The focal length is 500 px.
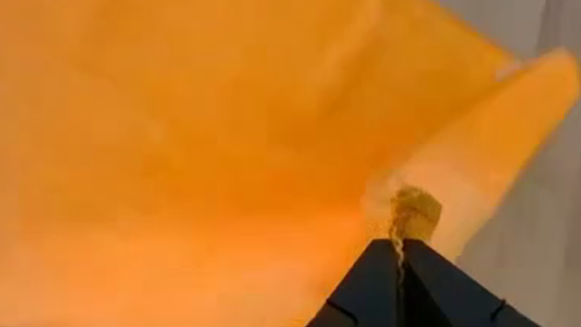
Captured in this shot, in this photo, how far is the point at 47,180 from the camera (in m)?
0.270

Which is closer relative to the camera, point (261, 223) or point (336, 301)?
point (336, 301)

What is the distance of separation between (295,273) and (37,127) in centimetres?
15.3

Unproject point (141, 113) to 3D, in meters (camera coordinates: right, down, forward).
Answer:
(-0.079, -0.026, 0.280)

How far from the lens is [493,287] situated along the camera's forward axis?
0.298 metres

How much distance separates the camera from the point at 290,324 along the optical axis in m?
0.272

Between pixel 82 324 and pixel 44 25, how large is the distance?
6.11 inches

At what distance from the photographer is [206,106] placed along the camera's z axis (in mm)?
284

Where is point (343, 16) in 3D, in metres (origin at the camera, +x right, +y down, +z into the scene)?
(0.031, -0.086, 0.294)

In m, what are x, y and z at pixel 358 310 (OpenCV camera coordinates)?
(0.010, 0.021, 0.070)

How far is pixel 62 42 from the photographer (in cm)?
27.6

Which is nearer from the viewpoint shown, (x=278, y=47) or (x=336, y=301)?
(x=336, y=301)

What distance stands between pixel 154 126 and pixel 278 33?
8.6cm

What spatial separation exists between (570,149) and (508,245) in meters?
0.077

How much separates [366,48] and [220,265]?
14.9 centimetres

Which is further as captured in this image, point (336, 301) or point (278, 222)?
point (278, 222)

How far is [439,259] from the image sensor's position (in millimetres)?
90

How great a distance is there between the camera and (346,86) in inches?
11.49

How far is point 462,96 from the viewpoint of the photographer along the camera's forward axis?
0.300m

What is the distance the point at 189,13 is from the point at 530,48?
21.0 centimetres

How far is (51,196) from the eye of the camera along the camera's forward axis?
27.0 cm
